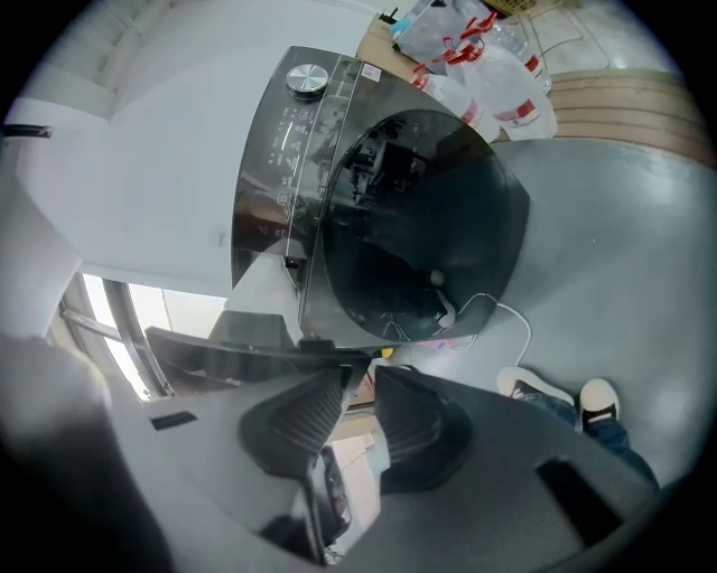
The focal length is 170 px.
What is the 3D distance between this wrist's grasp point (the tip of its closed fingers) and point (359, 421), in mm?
1182

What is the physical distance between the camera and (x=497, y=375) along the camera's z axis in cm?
51.1

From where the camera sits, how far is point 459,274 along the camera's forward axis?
1.656 ft

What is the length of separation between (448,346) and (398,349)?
0.42 metres

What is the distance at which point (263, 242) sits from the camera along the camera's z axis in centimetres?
23.8

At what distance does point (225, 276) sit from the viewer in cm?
89.9

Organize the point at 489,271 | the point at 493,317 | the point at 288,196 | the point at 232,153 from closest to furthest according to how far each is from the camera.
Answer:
the point at 288,196
the point at 489,271
the point at 493,317
the point at 232,153

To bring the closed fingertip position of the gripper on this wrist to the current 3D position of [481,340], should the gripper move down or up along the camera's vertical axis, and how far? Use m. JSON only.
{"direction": "down", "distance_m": 0.186}

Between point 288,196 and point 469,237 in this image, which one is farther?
point 469,237

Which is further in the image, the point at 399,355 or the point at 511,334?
the point at 399,355

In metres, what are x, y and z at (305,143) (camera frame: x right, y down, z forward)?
(-0.077, -0.203, 0.197)

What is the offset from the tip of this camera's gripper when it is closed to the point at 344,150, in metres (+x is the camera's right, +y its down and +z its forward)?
(-0.014, -0.252, 0.107)

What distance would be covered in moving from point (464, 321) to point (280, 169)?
639 millimetres

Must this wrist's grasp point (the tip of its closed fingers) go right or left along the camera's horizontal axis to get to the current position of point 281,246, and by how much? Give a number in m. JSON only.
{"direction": "left", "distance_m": 0.112}

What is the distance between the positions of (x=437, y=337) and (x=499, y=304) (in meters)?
0.30

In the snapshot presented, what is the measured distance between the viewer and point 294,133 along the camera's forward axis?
0.613 ft

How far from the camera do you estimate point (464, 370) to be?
0.65 metres

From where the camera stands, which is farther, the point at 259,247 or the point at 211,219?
the point at 211,219

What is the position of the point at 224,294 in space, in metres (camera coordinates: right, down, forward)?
(-0.871, 0.070, 0.935)

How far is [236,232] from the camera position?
0.22m

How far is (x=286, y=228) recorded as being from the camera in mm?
240

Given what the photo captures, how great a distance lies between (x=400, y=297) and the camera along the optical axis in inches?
20.60

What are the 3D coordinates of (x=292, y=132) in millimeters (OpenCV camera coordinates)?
(-94, -218, 186)

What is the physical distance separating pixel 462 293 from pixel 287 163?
56.8 cm

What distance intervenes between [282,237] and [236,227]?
0.07 m

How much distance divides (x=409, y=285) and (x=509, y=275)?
1.265 feet

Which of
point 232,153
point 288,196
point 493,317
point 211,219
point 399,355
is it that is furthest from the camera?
point 399,355
